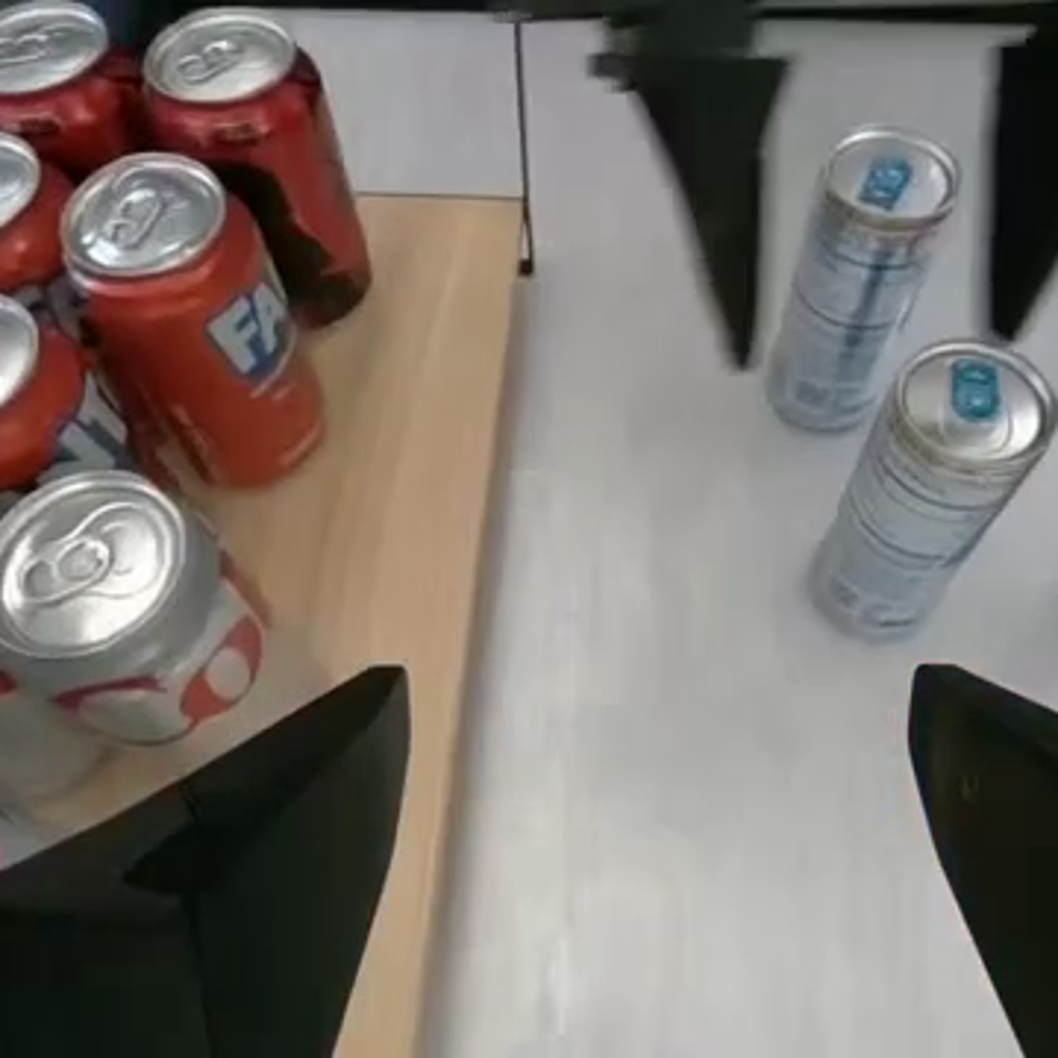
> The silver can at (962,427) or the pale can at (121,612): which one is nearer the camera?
The pale can
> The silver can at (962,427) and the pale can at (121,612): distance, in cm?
Approximately 24.8 centimetres
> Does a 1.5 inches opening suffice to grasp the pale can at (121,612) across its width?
No
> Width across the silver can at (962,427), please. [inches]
Approximately 1.9 inches
